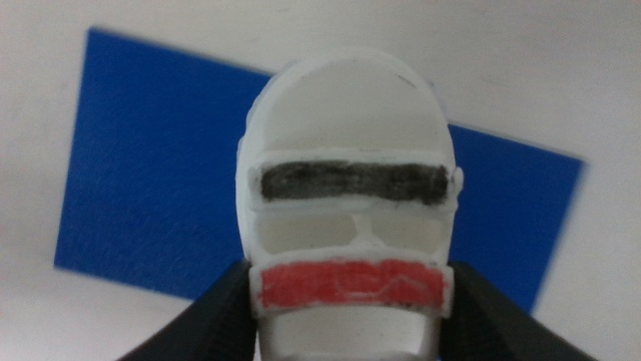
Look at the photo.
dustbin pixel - no dustbin visible
pixel of the mat - (150, 171)
real distance pixel (108, 334) to pixel (460, 112) - 0.168 m
